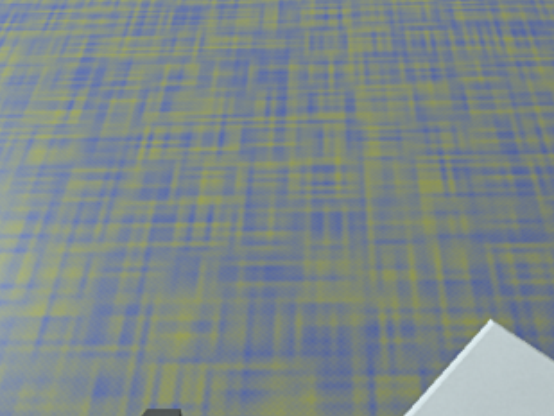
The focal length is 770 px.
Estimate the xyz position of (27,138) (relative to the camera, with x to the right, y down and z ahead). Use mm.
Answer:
(-58, -16, 180)

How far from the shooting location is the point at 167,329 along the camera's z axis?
14.2cm

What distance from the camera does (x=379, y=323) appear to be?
139 mm

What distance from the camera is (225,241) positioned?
155 millimetres

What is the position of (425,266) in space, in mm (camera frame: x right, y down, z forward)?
(29, 11, 147)

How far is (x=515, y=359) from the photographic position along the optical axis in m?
0.121

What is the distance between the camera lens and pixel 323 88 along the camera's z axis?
0.611 feet

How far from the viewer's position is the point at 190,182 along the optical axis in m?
0.167

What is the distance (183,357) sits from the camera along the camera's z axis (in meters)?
0.137

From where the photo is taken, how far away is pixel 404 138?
17.2 centimetres

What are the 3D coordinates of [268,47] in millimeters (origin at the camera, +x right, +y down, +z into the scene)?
(-2, -42, 199)

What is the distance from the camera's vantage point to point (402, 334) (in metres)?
0.138
